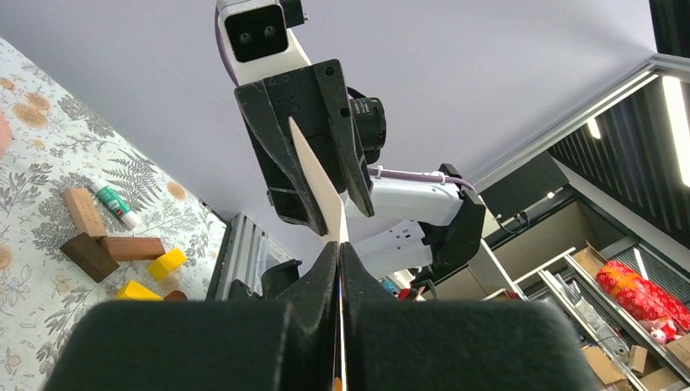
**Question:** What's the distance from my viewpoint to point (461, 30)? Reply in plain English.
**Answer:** Point (461, 30) has a depth from the camera of 717 millimetres.

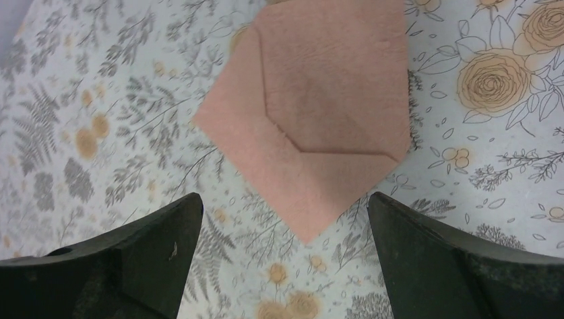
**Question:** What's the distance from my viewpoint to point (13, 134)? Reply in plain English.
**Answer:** Point (13, 134) has a depth from the camera of 440 millimetres.

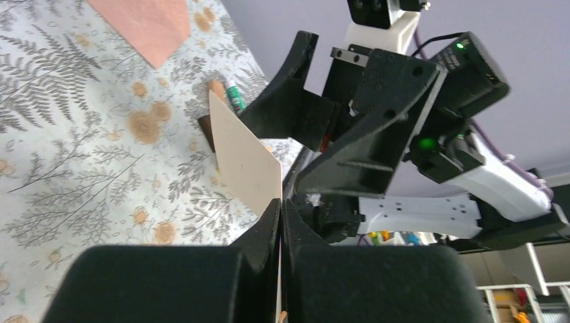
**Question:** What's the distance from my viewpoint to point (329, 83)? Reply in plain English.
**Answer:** Point (329, 83) has a depth from the camera of 272 millimetres.

